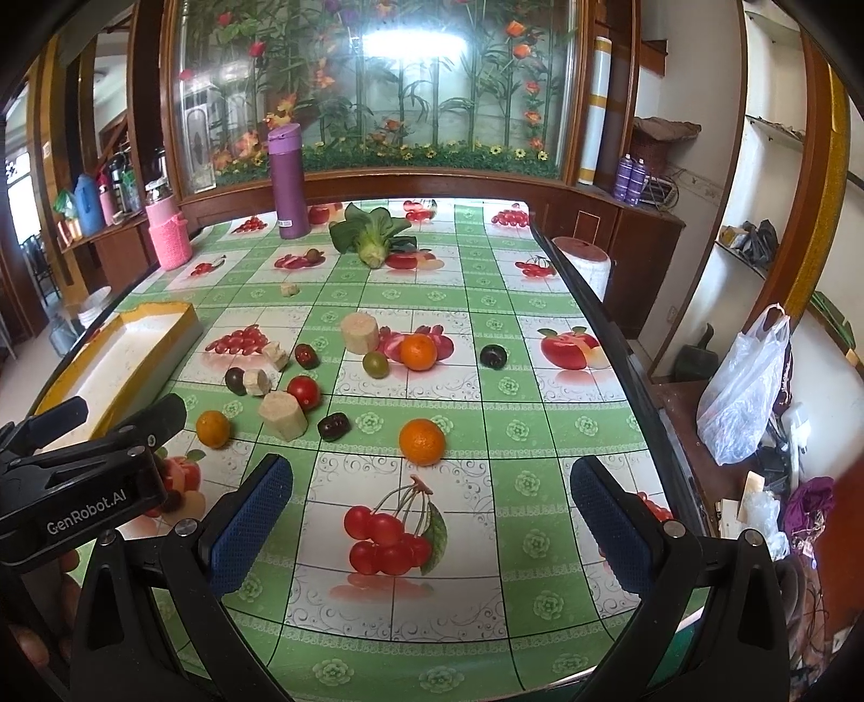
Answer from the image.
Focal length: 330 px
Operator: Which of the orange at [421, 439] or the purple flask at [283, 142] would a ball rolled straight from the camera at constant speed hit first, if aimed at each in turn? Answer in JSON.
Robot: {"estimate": "the orange"}
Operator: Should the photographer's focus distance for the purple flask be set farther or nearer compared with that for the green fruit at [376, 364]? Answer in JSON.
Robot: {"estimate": "farther"}
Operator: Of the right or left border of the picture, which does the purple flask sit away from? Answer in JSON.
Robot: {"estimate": "right"}
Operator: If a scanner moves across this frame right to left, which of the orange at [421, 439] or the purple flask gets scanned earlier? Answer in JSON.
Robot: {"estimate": "the orange"}
